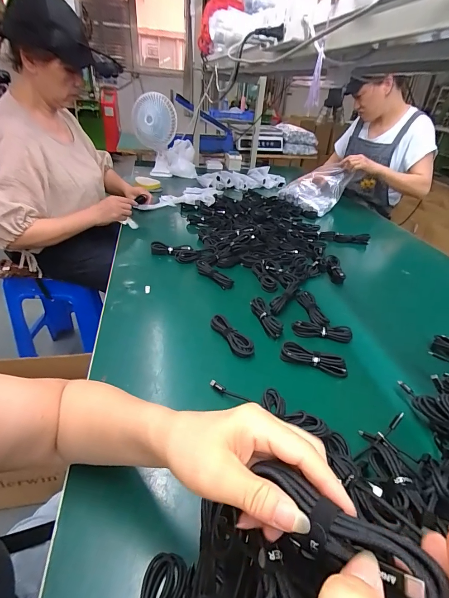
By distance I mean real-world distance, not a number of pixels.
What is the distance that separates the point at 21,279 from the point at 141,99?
0.880 m

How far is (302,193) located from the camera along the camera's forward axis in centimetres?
122.4

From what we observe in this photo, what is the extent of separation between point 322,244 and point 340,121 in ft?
1.201

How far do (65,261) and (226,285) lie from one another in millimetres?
586

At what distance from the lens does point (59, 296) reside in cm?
111.3

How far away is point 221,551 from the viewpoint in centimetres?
27.8

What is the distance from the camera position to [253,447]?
0.195 metres

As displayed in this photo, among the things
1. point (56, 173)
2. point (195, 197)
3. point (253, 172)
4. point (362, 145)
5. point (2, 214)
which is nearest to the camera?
point (2, 214)

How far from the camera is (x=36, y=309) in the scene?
1461 millimetres

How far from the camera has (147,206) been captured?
107.4cm

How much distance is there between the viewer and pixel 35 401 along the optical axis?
302mm

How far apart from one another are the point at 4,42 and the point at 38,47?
0.093m

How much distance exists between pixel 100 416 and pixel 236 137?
189.3cm

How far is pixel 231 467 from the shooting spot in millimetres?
190

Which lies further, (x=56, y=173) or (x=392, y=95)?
(x=392, y=95)

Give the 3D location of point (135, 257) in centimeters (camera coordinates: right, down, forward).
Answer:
(-23.4, -11.0, 79.9)

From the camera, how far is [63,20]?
0.735m

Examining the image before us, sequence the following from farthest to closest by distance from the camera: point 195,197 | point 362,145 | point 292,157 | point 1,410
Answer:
1. point 292,157
2. point 362,145
3. point 195,197
4. point 1,410

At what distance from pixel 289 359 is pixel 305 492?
0.350 m

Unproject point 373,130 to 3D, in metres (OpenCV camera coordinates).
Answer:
(0.658, -0.744, 1.337)

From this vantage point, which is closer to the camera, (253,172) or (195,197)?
(195,197)

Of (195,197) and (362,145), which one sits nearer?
(195,197)

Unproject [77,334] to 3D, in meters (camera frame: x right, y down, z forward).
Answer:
(-0.778, 0.188, 1.601)
